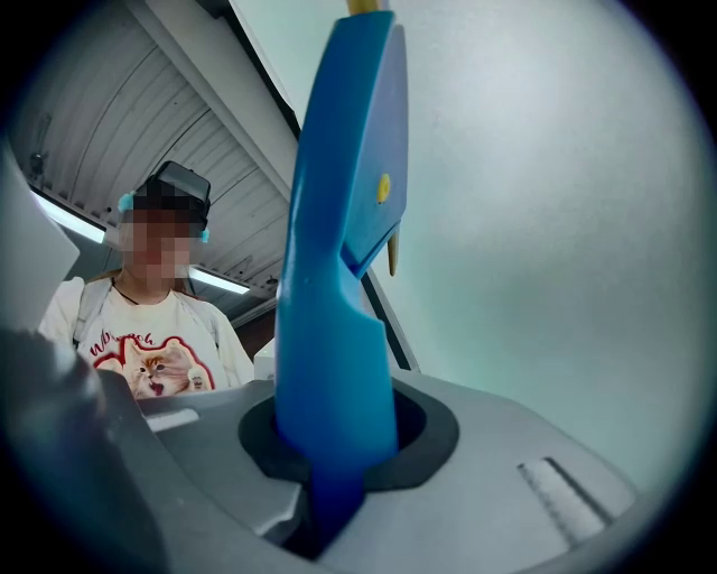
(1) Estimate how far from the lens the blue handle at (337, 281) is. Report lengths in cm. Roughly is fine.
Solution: About 6 cm
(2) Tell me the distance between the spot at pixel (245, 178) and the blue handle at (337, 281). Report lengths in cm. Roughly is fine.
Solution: About 203 cm
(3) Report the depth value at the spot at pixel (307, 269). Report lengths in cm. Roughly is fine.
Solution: About 6 cm
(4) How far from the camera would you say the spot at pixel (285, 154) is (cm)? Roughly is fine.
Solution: About 117 cm
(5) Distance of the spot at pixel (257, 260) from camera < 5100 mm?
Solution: Yes
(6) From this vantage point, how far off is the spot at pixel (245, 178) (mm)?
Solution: About 1405 mm
